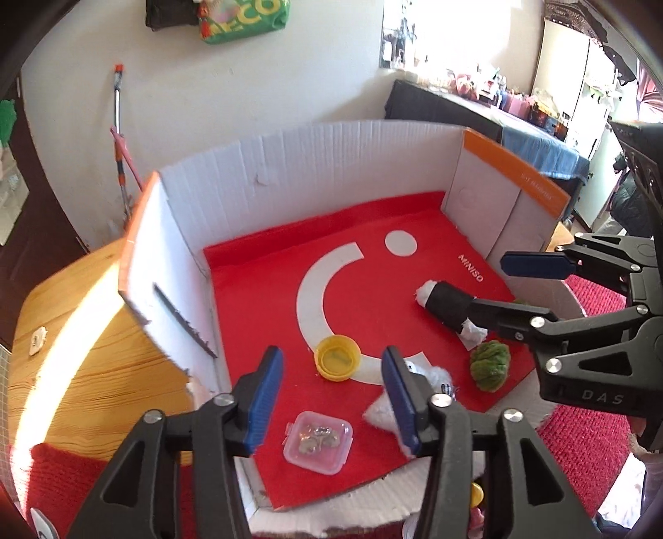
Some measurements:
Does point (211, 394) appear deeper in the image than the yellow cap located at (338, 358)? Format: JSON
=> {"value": false}
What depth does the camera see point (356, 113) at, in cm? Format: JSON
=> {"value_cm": 104.1}
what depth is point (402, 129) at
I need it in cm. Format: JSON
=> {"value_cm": 18.4}
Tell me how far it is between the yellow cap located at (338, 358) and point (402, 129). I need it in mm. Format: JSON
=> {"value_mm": 193}
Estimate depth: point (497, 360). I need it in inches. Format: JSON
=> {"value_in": 5.5}
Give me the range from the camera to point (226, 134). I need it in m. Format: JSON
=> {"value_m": 0.915}
